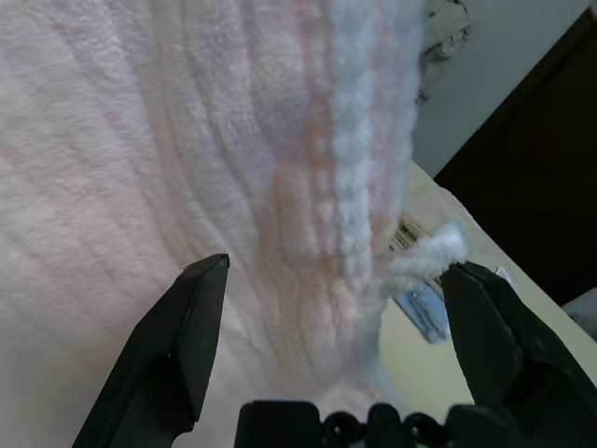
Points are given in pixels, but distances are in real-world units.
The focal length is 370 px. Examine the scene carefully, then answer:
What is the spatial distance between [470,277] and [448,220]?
1.220ft

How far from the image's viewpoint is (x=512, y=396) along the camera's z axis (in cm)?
8.0

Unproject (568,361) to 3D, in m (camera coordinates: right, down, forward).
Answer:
(0.055, 0.027, 0.074)

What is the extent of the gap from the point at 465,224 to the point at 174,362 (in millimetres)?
461

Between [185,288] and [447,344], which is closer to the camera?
[185,288]

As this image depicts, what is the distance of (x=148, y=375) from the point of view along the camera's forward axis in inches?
3.00

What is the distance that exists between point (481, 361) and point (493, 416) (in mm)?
34

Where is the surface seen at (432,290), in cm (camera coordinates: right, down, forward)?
(14.5, 6.8, 39.7)

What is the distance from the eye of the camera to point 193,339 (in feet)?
0.303

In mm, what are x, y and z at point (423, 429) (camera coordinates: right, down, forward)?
(21, 34, 61)

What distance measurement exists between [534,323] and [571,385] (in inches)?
0.65

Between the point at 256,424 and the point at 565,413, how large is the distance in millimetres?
59

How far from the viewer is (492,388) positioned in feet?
0.284

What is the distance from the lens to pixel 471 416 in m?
0.062

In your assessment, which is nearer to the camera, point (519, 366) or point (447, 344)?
point (519, 366)

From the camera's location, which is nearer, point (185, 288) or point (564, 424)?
point (564, 424)

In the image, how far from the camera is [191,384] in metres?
0.089

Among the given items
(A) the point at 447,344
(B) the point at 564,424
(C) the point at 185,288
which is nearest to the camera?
(B) the point at 564,424

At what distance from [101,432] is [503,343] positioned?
8.4 centimetres

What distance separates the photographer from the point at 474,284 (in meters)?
0.097

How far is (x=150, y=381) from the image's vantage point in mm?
76

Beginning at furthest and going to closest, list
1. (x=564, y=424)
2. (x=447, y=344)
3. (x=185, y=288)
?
(x=447, y=344), (x=185, y=288), (x=564, y=424)

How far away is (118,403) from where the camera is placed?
6.7 cm
